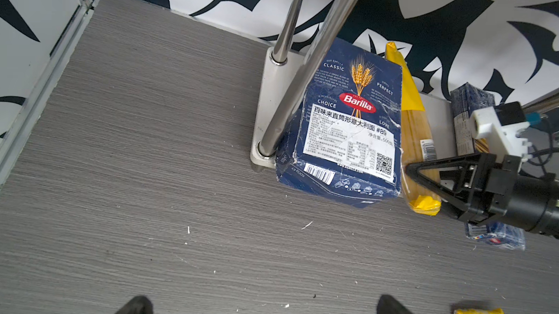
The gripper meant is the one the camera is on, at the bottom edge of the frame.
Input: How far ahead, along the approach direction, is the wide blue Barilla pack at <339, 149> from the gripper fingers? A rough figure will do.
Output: 201 millimeters
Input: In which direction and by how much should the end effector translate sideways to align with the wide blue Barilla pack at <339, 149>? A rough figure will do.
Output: right by 96 millimeters
